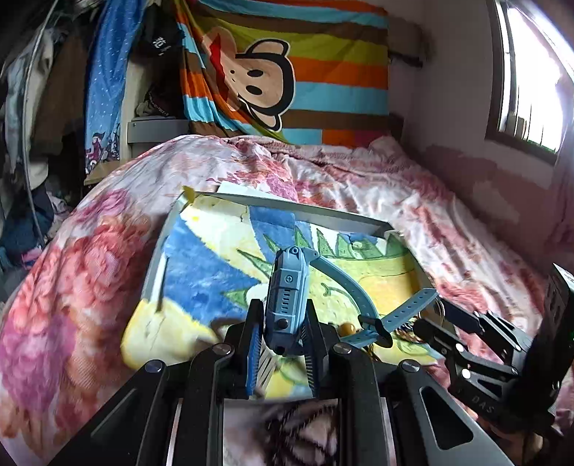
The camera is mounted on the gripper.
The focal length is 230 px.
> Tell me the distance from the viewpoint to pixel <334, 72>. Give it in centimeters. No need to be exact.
128 centimeters.
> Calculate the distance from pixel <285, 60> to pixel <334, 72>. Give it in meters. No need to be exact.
0.35 meters.
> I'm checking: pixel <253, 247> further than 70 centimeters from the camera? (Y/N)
N.
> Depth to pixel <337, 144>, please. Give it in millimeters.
1515 millimeters.
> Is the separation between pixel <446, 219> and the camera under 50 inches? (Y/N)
Y.
